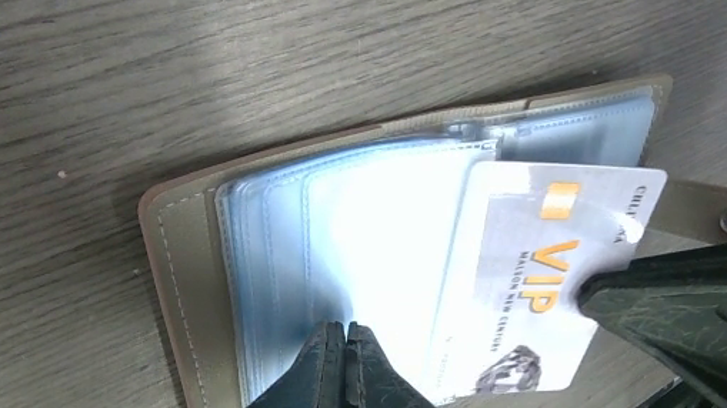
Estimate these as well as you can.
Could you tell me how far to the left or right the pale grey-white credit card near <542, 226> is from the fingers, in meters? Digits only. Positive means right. 0.055
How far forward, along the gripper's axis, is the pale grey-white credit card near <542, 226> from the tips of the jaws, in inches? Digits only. 1.0
